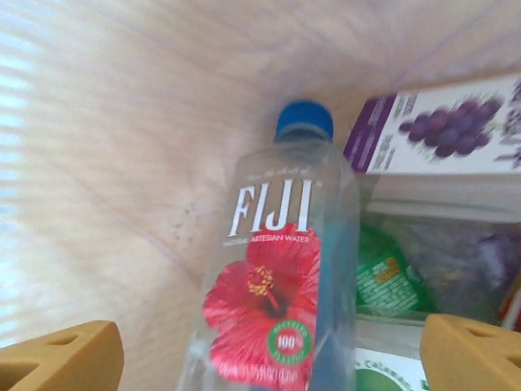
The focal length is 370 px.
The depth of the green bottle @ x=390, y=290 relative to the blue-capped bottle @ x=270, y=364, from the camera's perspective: farther.
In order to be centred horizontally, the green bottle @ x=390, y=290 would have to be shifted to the left.
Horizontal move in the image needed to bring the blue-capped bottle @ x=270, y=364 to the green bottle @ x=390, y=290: right.
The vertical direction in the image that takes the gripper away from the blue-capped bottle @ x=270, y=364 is up.
